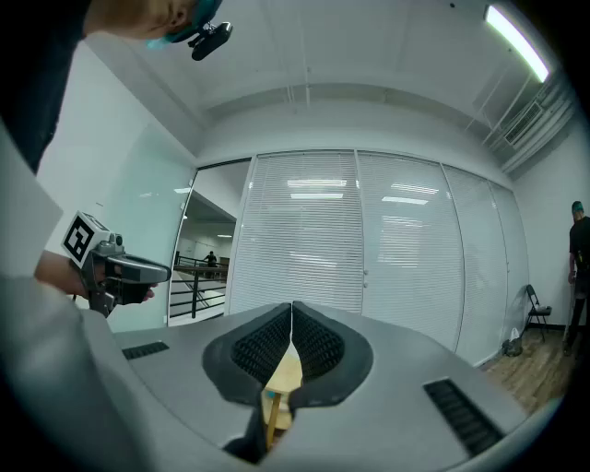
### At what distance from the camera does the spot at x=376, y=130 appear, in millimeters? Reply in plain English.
In camera coordinates, the spot at x=376, y=130 has a depth of 1183mm.

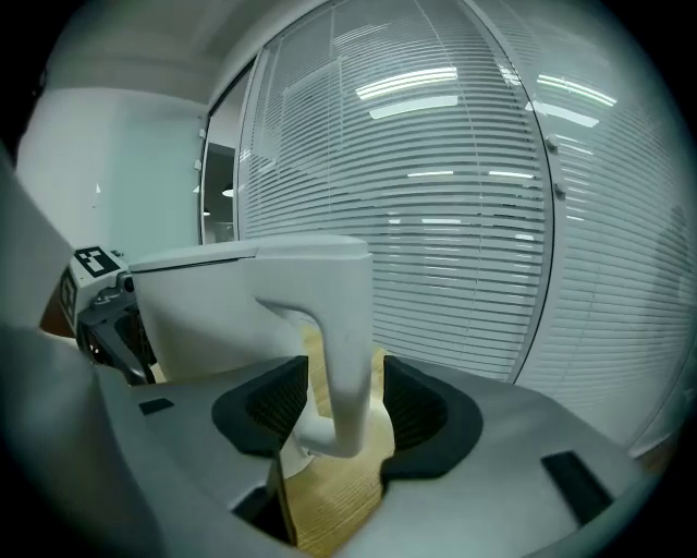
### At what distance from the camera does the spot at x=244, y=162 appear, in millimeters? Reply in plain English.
In camera coordinates, the spot at x=244, y=162 has a depth of 571mm.

